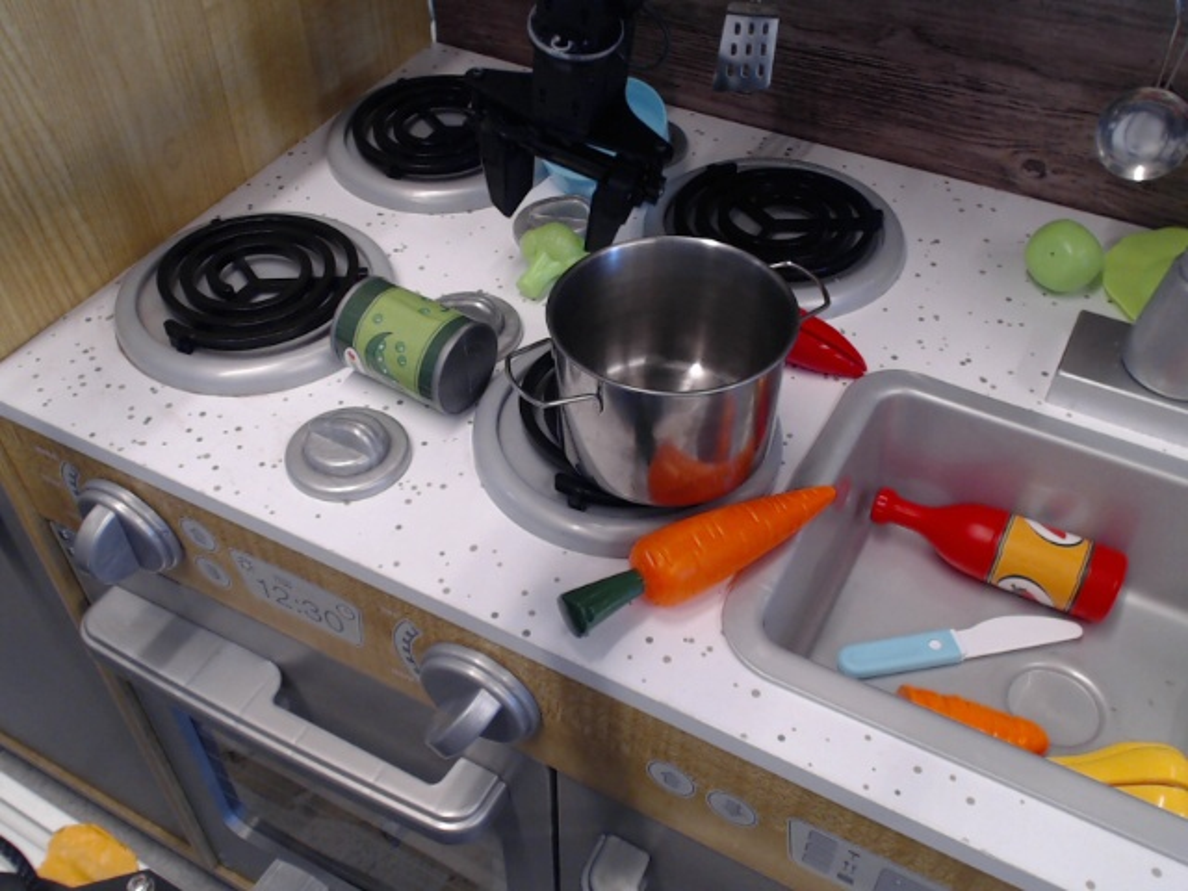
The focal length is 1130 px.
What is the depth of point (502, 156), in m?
0.529
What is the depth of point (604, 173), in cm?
51.6
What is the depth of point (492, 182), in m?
0.546
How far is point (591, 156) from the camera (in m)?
0.521
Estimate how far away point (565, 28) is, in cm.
46.1
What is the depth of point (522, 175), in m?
0.563
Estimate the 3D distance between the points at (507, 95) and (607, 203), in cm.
6.6
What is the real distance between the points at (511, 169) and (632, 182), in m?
0.066
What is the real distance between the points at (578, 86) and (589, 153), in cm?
4.6
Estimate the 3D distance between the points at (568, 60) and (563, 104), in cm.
3.2
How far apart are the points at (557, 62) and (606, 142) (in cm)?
4.8
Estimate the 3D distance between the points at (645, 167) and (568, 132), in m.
0.041
